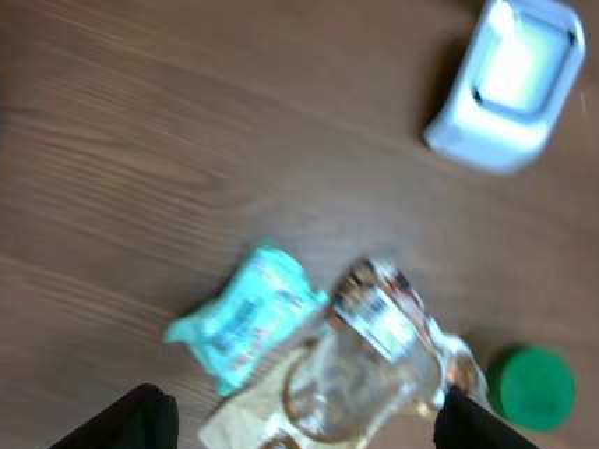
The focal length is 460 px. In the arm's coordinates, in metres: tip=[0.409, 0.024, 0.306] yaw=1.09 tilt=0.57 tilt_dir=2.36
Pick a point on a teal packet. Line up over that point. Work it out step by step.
Teal packet: at (243, 322)
Where the gripper would land: (235, 322)
Gap right in the image ≈ 0.006 m
Gap up in the image ≈ 0.000 m
Image right, in the arm's axes = (cos(yaw), sin(yaw)) = (cos(1.09), sin(1.09)) = (0.462, 0.887)
Image up, in the arm's axes = (-sin(yaw), cos(yaw)) = (-0.887, 0.462)
Move = gap right × image right + gap up × image up = 0.006 × (0.462, 0.887) + 0.000 × (-0.887, 0.462) = (0.003, 0.005) m
Target = tip + move = (0.409, 0.024) + (0.003, 0.005) = (0.412, 0.029) m
Length of the move = √(0.003² + 0.005²) = 0.006 m
Lined up already (within 0.02 m)? 0.006 < 0.02, so yes
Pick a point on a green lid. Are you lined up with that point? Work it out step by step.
Green lid: at (529, 375)
Where the gripper would land: (235, 322)
Gap right in the image ≈ 0.225 m
Gap up in the image ≈ -0.038 m
Image right, in the arm's axes = (cos(yaw), sin(yaw)) = (cos(1.09), sin(1.09)) = (0.462, 0.887)
Image up, in the arm's axes = (-sin(yaw), cos(yaw)) = (-0.887, 0.462)
Move = gap right × image right + gap up × image up = 0.225 × (0.462, 0.887) + (-0.038) × (-0.887, 0.462) = (0.138, 0.182) m
Target = tip + move = (0.409, 0.024) + (0.138, 0.182) = (0.547, 0.206) m
Length of the move = √(0.138² + 0.182²) = 0.228 m
Lined up (within 0.02 m)? 0.228 ≥ 0.02, so no
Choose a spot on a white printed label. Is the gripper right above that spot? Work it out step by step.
White printed label: at (377, 321)
Where the gripper would land: (235, 322)
Gap right in the image ≈ 0.118 m
Gap up in the image ≈ 0.002 m
Image right, in the arm's axes = (cos(yaw), sin(yaw)) = (cos(1.09), sin(1.09)) = (0.462, 0.887)
Image up, in the arm's axes = (-sin(yaw), cos(yaw)) = (-0.887, 0.462)
Move = gap right × image right + gap up × image up = 0.118 × (0.462, 0.887) + 0.002 × (-0.887, 0.462) = (0.053, 0.106) m
Target = tip + move = (0.409, 0.024) + (0.053, 0.106) = (0.462, 0.130) m
Length of the move = √(0.053² + 0.106²) = 0.119 m
Lined up (within 0.02 m)? 0.119 ≥ 0.02, so no
